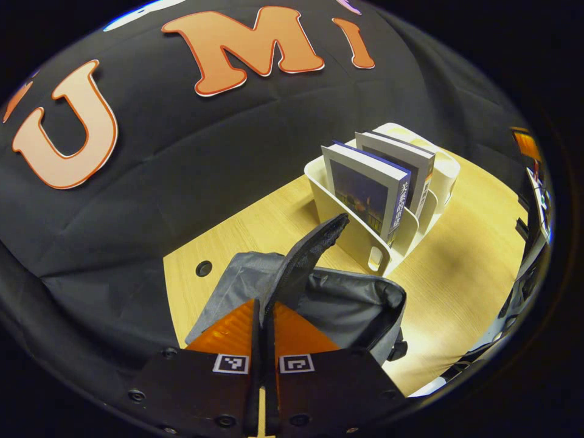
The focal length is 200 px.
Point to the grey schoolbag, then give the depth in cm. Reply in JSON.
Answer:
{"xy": [356, 307], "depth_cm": 32.4}

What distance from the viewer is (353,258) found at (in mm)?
425

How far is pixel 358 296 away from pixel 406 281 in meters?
0.125

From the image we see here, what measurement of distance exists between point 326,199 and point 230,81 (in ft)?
1.183

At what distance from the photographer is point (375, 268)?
14.36 inches

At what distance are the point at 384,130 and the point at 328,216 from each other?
0.334m

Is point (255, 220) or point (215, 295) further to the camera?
point (255, 220)

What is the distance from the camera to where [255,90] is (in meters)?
0.360

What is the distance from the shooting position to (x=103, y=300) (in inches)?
14.71

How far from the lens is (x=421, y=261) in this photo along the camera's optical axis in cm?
36.7

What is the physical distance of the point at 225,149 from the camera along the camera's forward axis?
44.6cm

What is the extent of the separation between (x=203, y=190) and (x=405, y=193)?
480mm

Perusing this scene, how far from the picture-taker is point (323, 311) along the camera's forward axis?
33.5 cm

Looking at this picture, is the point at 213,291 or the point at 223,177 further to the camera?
the point at 223,177

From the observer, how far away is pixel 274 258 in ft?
1.433

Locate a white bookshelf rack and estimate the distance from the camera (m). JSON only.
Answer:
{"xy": [356, 239], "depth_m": 0.355}

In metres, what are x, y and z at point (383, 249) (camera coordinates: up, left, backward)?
(-0.053, -0.150, -0.287)

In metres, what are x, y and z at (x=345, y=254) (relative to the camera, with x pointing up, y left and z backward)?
(-0.092, -0.126, -0.436)

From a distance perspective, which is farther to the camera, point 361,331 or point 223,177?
point 223,177
